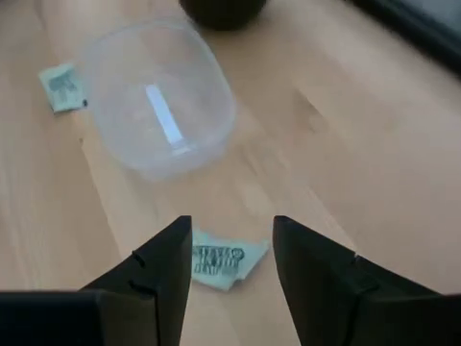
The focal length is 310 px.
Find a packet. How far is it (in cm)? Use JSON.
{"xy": [223, 259], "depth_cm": 19.3}
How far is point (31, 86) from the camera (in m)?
0.305
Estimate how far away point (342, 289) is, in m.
0.063
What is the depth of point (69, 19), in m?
0.355
